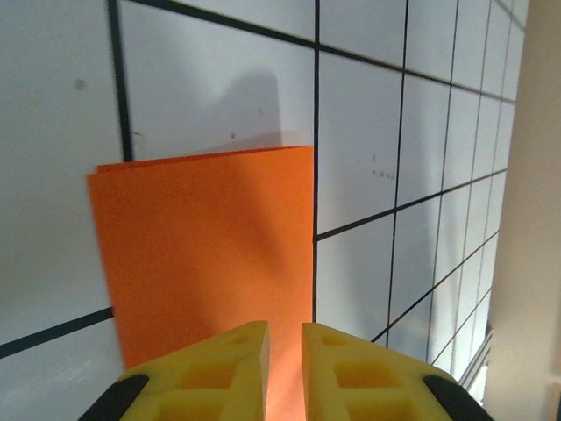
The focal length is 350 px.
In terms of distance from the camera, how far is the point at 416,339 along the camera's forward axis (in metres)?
0.344

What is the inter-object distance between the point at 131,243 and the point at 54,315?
0.098 feet

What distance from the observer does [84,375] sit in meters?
0.112

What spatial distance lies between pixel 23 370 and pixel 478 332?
0.625m

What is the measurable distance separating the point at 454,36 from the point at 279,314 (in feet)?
0.956

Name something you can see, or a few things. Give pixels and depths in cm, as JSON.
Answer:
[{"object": "sheet", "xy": [206, 255], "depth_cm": 13.3}]

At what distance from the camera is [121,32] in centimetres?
10.5

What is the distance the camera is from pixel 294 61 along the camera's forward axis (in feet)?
0.530

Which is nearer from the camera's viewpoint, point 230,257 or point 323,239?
point 230,257

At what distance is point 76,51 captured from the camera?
0.097 metres

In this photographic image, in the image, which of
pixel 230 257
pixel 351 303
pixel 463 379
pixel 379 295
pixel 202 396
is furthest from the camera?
pixel 463 379

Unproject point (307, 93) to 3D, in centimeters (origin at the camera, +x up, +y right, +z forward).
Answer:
(5.9, 1.4, 17.1)

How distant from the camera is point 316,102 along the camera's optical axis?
17.8 cm

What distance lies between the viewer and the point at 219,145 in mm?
138

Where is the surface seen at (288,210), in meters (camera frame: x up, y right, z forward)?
(0.001, 0.005, 0.163)

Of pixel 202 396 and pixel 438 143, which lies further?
pixel 438 143

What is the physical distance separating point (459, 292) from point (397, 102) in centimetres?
30.5

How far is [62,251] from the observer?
0.335 ft
